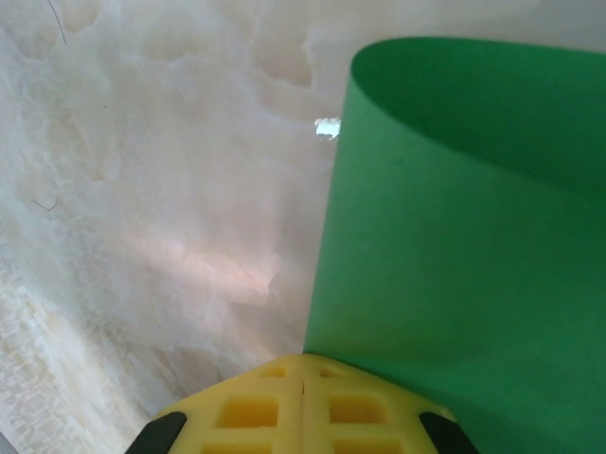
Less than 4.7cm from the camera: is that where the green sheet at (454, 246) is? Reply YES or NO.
NO
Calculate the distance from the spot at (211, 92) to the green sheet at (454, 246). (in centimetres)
Roughly 6.0cm
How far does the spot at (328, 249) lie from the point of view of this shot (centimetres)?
Roughly 7.5cm
